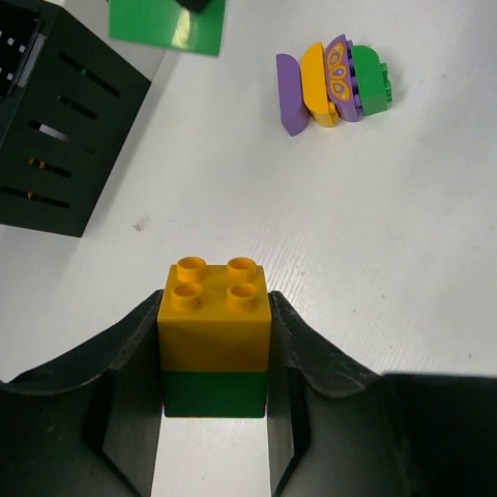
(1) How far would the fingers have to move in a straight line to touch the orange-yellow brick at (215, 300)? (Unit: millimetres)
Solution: 34 mm.
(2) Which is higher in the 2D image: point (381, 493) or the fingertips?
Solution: The fingertips.
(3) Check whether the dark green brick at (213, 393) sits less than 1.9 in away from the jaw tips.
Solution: yes
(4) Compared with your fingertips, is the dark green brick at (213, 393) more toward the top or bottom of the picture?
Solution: Bottom.
